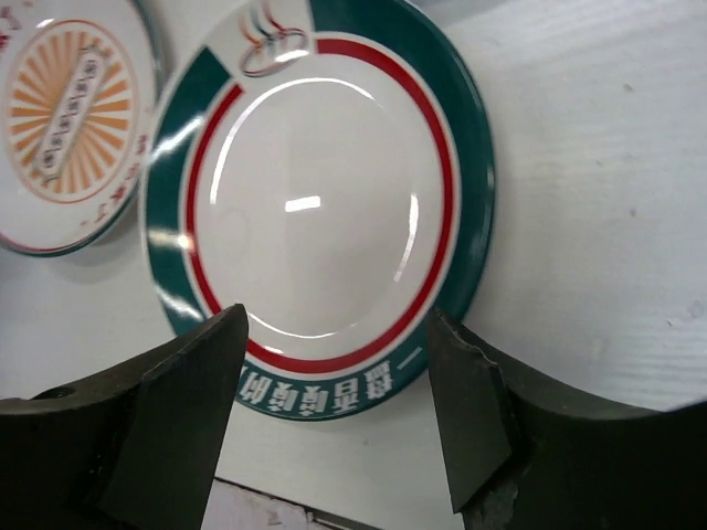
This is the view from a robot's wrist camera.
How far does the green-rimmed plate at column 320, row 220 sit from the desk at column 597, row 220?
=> Somewhere around 4.6 in.
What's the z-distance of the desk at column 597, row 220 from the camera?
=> Close to 5.9 in.
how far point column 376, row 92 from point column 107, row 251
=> The distance is about 8.5 in.
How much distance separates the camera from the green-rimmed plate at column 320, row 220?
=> Maybe 8.1 in.
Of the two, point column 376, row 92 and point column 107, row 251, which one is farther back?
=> Point column 107, row 251 is the farther one.
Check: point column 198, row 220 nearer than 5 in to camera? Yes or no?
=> No.
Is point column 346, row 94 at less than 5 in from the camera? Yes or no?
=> No.
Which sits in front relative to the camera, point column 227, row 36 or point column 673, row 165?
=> Should be point column 673, row 165.
